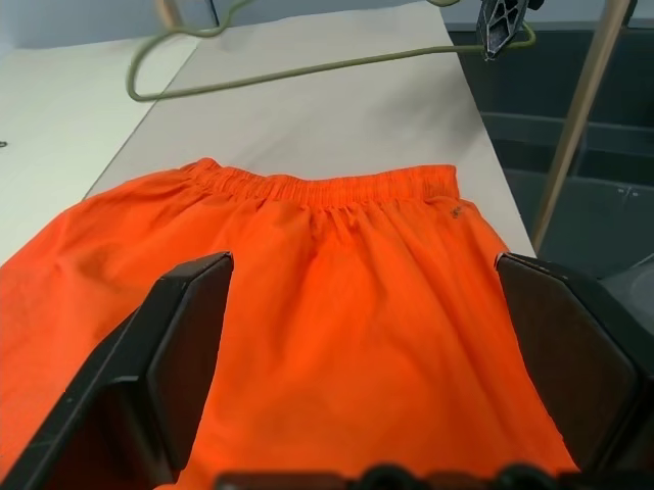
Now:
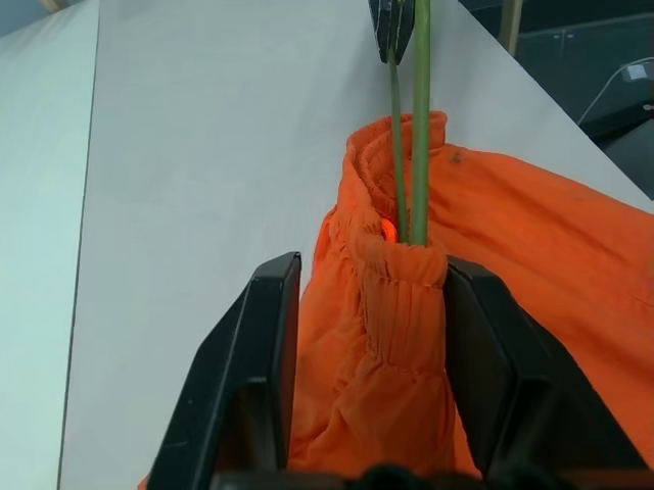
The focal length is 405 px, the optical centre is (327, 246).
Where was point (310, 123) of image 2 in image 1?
[306, 162]
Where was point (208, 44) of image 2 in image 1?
[265, 84]
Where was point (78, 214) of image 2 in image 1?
[95, 175]
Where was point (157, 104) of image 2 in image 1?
[201, 115]
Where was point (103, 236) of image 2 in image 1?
hidden
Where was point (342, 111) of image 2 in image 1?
[337, 162]
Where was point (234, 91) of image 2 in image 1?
[263, 123]
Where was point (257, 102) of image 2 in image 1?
[275, 136]
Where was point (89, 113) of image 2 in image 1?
[149, 107]
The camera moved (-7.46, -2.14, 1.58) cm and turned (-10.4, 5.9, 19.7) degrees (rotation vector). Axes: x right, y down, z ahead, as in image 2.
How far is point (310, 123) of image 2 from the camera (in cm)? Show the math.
Match in image 1: (306, 162)
Lens distortion: small
Without the rotation = (306, 162) rotated by (10.4, -5.9, -19.7) degrees = (220, 102)
Parallax in x = 220 - 310 = -90 px
Pixels from centre = 220 - 327 = -107 px
Depth = (focal length * move right - pixels from centre * move ahead) / parallax = (405 * (-7.46) - (-107) * 1.58) / (-90) = (-3021.3 - (-169.06)) / (-90) = -2852.24 / (-90) = 31.7 cm
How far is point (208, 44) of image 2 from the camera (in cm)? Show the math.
Match in image 1: (265, 84)
Lens distortion: small
Without the rotation = (265, 84) rotated by (10.4, -5.9, -19.7) degrees = (143, 29)
Parallax in x = 143 - 208 = -65 px
Pixels from centre = 143 - 327 = -184 px
Depth = (focal length * move right - pixels from centre * move ahead) / parallax = (405 * (-7.46) - (-184) * 1.58) / (-65) = (-3021.3 - (-290.72)) / (-65) = -2730.58 / (-65) = 42.0 cm
